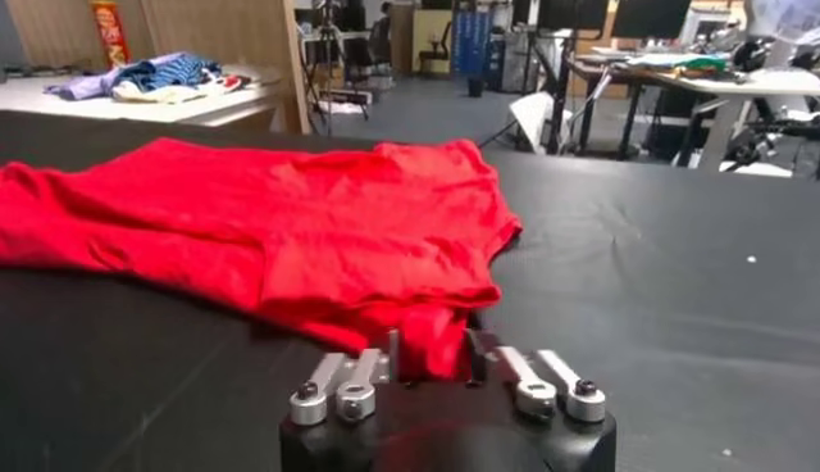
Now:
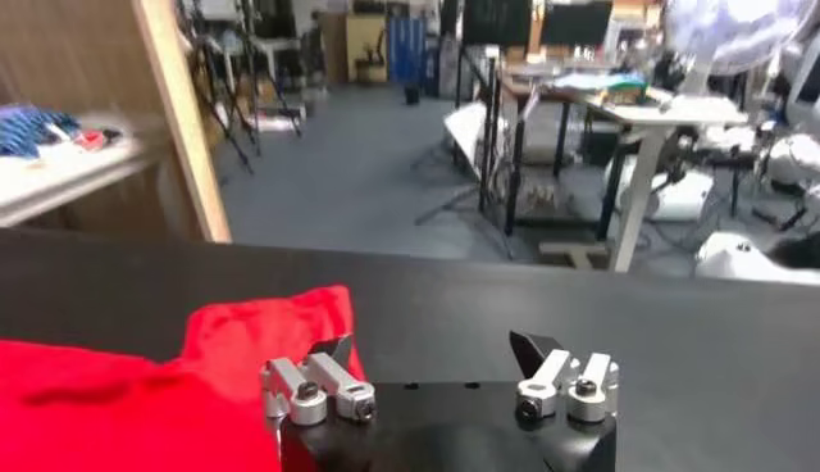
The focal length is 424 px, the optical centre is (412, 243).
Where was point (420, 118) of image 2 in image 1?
[483, 108]
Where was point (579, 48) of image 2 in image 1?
[653, 40]
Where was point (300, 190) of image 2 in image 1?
hidden
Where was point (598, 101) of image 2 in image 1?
[673, 75]
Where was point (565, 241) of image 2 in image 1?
hidden
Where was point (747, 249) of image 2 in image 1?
out of view
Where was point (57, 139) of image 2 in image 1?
[208, 79]
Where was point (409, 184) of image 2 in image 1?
hidden
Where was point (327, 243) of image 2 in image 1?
hidden
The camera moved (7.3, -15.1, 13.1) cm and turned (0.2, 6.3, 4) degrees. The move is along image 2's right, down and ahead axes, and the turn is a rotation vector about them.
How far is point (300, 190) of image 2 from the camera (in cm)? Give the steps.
In image 1: hidden, so can't triangulate
Estimated depth ≈ 286.3 cm
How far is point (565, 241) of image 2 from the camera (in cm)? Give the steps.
In image 1: hidden, so can't triangulate
Estimated depth ≈ 215.6 cm
